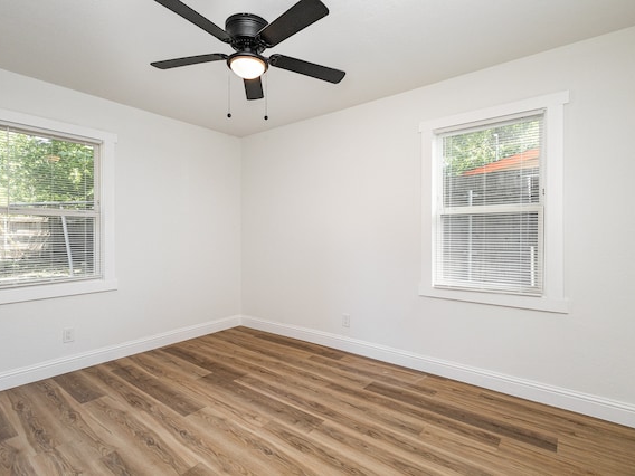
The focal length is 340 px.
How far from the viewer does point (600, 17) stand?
7.34 feet

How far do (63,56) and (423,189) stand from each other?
10.4 ft

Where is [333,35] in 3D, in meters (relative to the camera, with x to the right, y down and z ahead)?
(0.11, -1.40, 2.37)

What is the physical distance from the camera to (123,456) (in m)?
1.96

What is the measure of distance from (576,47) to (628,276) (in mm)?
1654

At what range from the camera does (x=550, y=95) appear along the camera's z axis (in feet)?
8.59

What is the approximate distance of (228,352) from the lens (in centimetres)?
371

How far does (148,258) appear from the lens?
380 centimetres

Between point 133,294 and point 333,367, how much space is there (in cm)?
228

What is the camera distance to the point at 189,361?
11.3 ft

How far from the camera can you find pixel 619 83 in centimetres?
241

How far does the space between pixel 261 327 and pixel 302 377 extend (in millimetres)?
1612

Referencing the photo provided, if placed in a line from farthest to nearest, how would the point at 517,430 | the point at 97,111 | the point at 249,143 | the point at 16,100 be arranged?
1. the point at 249,143
2. the point at 97,111
3. the point at 16,100
4. the point at 517,430

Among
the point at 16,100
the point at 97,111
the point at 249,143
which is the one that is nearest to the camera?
the point at 16,100

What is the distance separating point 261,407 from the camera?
2552 mm

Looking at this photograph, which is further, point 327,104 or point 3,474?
point 327,104

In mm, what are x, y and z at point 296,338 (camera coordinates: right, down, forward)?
(-260, 1227, 4196)

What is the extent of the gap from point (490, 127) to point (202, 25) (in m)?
2.40

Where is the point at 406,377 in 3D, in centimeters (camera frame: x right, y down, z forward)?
(79, 125, 311)

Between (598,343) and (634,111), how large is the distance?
5.23 ft

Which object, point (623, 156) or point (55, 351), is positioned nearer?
point (623, 156)

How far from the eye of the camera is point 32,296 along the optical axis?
293 centimetres
